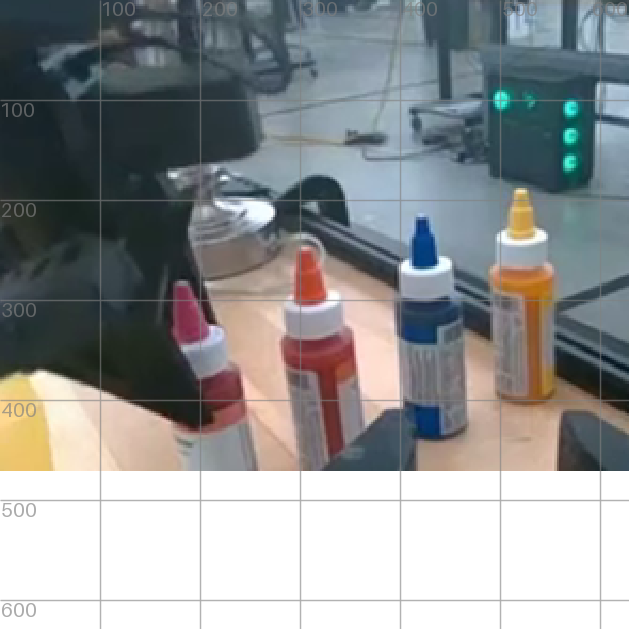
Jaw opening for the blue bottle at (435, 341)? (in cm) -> 3.4 centimeters.
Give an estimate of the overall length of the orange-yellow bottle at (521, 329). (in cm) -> 12.2 centimeters.
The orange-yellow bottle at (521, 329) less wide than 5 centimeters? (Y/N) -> Y.
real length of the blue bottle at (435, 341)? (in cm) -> 11.9 centimeters.
